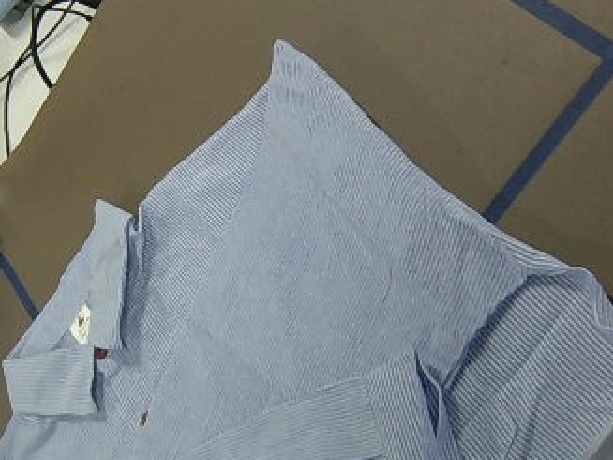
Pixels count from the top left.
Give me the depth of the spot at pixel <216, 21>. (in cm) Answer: 63.3 centimeters
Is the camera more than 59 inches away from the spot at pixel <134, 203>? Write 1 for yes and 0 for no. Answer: 0
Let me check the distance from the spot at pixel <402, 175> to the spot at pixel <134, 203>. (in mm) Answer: 243 millimeters
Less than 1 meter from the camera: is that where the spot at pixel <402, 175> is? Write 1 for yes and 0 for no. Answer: 1
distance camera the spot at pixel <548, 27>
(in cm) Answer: 47.3 centimeters
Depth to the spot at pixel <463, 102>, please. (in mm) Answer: 496 millimeters
